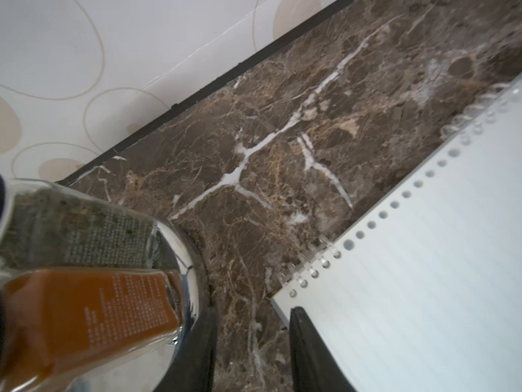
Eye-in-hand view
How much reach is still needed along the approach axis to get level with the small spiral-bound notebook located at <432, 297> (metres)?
0.028 metres
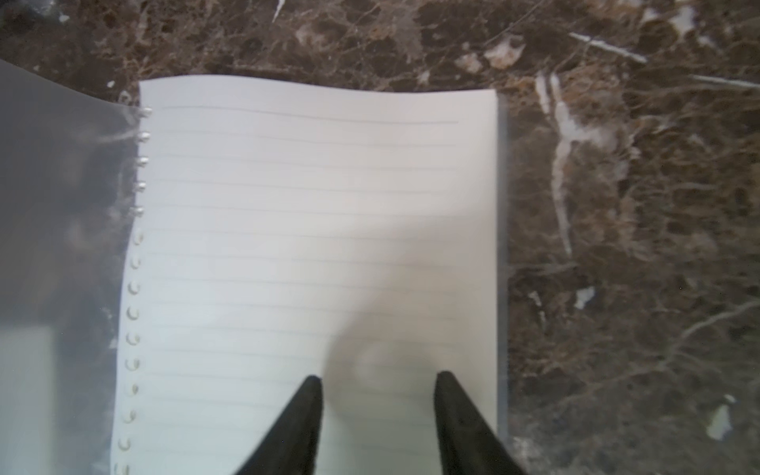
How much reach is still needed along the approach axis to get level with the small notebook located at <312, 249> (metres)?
0.029 metres
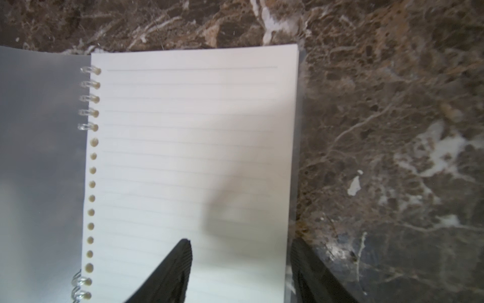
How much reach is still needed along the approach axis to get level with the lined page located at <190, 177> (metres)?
0.031 metres
